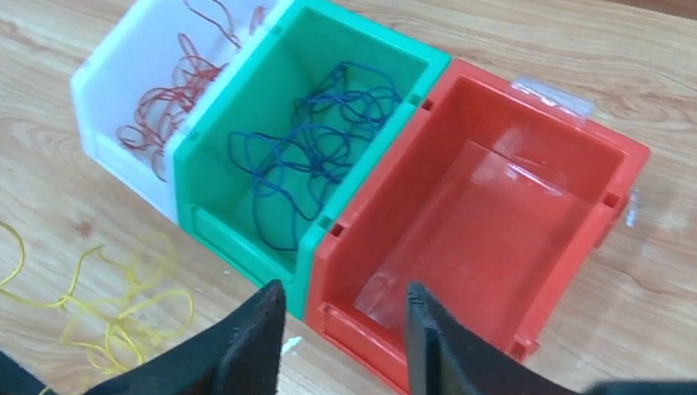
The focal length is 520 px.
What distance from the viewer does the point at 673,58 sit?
1.151ft

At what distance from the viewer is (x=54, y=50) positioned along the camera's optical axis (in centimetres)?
53.3

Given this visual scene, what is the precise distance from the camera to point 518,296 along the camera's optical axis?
0.321 metres

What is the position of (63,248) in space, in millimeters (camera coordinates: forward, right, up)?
(440, -238, -43)

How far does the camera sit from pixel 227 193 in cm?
38.2

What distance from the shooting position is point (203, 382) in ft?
0.250

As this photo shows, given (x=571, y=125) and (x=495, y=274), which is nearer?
(x=571, y=125)

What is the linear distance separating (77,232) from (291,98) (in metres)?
0.218

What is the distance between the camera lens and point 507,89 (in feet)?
0.944

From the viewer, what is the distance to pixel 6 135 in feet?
1.669

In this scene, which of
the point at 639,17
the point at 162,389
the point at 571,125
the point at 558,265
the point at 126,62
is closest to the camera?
the point at 162,389

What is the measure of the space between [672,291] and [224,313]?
11.62 inches

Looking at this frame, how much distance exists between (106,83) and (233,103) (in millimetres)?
126

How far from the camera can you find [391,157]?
0.965 ft

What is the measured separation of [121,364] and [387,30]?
0.303 metres

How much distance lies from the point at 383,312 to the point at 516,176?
0.419 feet

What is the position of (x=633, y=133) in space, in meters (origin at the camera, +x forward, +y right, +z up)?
(0.340, 0.190, 0.042)

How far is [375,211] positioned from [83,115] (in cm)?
24.9

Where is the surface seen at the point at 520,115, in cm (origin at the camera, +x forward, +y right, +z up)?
(29.4, 9.8, 4.6)

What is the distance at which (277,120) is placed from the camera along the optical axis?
0.387m

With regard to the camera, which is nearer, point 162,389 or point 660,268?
point 162,389

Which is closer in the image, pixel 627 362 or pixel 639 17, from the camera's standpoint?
pixel 627 362

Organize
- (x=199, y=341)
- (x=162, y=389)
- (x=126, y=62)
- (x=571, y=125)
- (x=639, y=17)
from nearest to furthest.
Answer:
(x=162, y=389)
(x=199, y=341)
(x=571, y=125)
(x=639, y=17)
(x=126, y=62)
